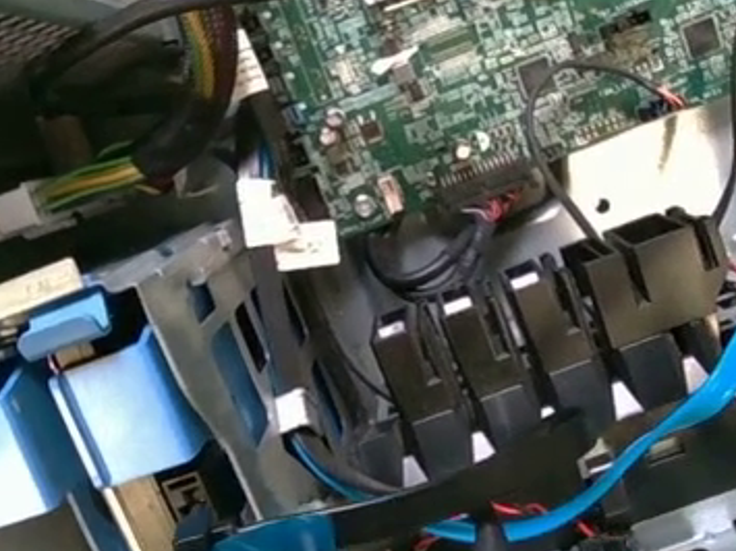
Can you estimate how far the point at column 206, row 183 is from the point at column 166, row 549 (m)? 0.127 metres
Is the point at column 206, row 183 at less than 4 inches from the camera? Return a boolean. False
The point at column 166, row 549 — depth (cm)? 17.9 centimetres
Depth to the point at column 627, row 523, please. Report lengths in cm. 22.6 centimetres
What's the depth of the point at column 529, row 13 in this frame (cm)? 27.8 centimetres
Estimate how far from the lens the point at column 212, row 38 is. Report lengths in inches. 8.4 inches
